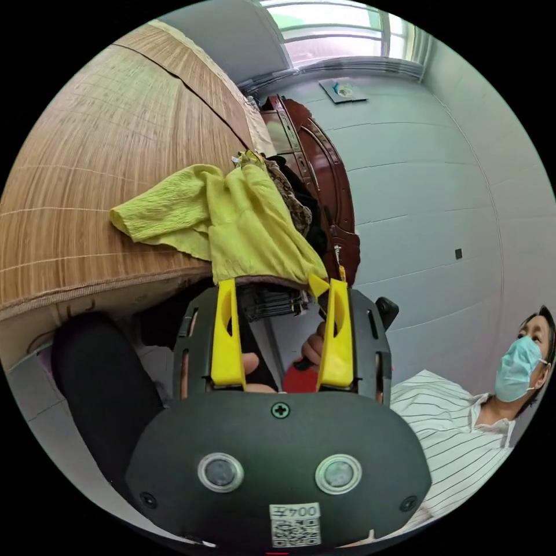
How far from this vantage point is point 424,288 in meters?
1.594

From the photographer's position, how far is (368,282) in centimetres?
181.1

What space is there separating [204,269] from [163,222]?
6.62 inches

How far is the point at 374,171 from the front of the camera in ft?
5.067

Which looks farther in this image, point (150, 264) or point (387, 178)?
point (387, 178)

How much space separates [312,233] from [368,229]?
0.987 metres

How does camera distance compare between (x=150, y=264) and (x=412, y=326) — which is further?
(x=412, y=326)

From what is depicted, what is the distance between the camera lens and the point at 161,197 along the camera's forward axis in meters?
0.305

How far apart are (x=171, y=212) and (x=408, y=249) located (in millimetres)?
2235

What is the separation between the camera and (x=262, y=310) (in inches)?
64.11

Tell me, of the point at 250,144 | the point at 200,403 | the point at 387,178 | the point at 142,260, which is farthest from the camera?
the point at 387,178

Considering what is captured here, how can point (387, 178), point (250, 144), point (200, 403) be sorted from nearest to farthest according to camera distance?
point (200, 403) → point (250, 144) → point (387, 178)

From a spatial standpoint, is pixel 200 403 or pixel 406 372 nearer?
pixel 200 403

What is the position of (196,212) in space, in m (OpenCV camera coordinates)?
(-0.250, -0.204, 0.415)

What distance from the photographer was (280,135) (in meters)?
1.483

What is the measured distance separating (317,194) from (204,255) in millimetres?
1574

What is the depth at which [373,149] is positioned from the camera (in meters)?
1.479

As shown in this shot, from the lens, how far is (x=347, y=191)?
5.352ft

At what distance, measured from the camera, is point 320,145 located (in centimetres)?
155.8

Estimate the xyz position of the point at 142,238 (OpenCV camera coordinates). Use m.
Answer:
(-0.284, -0.091, 0.255)

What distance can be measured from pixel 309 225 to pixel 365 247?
3.260ft

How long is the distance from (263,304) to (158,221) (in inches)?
53.63

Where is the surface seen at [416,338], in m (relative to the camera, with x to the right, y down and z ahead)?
(1.861, 0.771, 1.702)
